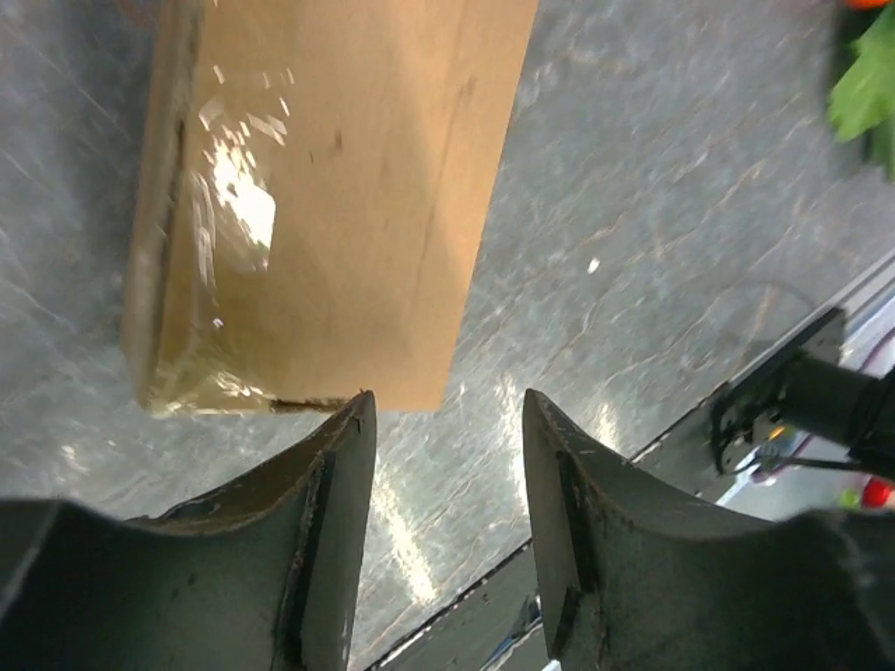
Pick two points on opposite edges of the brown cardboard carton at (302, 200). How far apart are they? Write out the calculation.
Physical span ≈ 9.7 cm
Edges: (141, 181), (483, 222)
Apparent span = sqrt((483 - 141)^2 + (222 - 181)^2) = 344 px
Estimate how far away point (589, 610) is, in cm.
7.8
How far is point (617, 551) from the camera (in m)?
0.064
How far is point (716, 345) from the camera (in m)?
0.395
